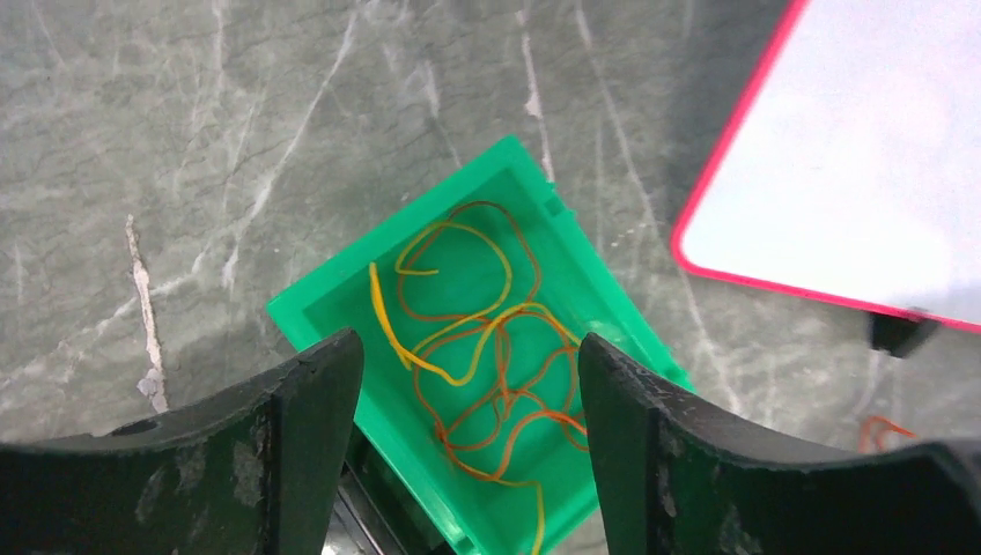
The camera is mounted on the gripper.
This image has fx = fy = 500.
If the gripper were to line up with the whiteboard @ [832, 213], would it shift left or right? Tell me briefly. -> Looks like right.
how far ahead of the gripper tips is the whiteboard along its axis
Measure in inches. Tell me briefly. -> Estimated 4.5 in.
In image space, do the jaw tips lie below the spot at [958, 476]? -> No.
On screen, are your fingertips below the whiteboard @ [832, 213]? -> Yes.
